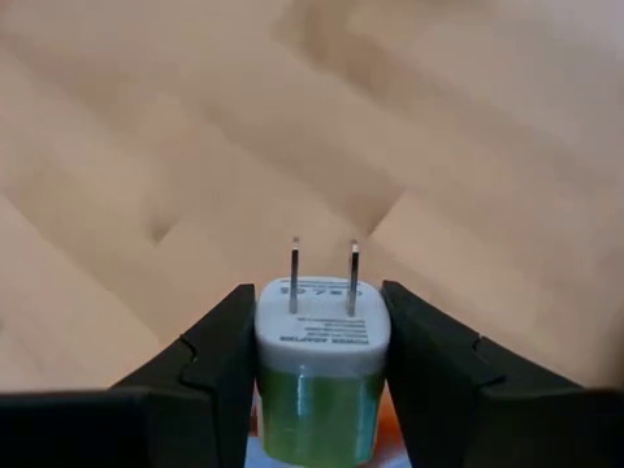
Query: Give me the range from the camera to the point at (251, 98). Report lengths in cm. Round it. Say it as you would aloud.
Result: thirty-three centimetres
Query: Compare the depth of the point at (390, 297) and the point at (438, 286); which is closer to the camera?
Result: the point at (390, 297)
Query: Give me the depth of the point at (507, 345). Report lengths in cm. Round it. Say it as you would aloud.
Result: twenty-seven centimetres
Query: how far away is the point at (92, 302) from the camera in this shot
Report lengths in cm. Round it. Say it as you would aloud.
Result: twenty-eight centimetres
Query: Estimate how far the point at (507, 345) lies from the point at (251, 98) in the physical scene. Report lengths in cm. Round it. Say it as you would aloud.
Result: twenty-five centimetres
